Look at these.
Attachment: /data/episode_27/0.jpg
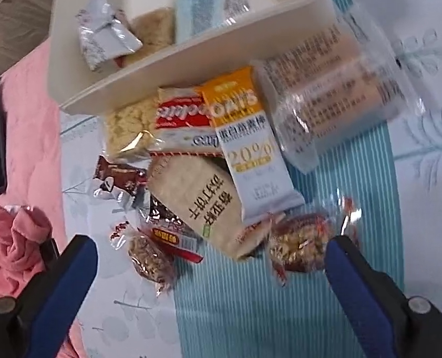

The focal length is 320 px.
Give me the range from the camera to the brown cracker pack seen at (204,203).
The depth is 11.0 inches.
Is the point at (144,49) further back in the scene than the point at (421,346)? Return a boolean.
true
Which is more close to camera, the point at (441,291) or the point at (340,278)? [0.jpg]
The point at (340,278) is closest.
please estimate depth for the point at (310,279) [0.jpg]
Roughly 10.2 inches.
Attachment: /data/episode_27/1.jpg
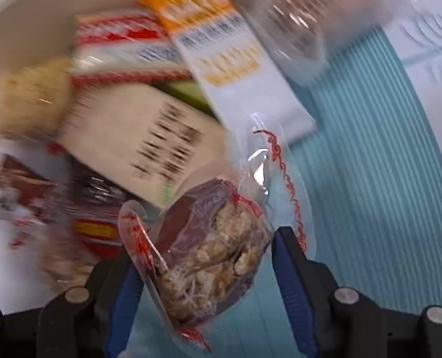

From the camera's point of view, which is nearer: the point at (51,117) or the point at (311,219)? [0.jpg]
The point at (311,219) is nearer.
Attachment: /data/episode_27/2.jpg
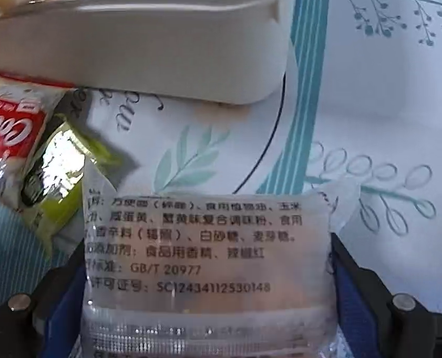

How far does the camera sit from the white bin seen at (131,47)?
4.2 inches.
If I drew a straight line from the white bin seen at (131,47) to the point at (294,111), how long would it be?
Straight line: 3.4 inches.
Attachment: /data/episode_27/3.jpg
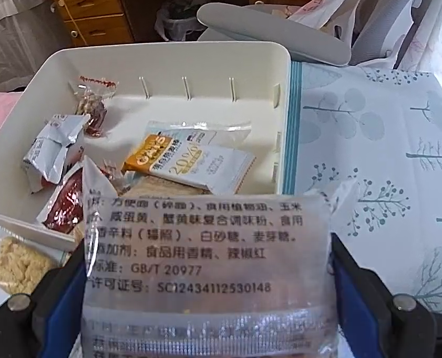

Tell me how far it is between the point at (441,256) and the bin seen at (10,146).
About 19.2 inches.
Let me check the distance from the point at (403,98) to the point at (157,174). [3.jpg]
Roughly 12.9 inches in a straight line.
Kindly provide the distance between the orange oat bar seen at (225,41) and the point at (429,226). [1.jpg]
The distance is about 6.5 inches.
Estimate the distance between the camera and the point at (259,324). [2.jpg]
Looks like 3.3 inches.
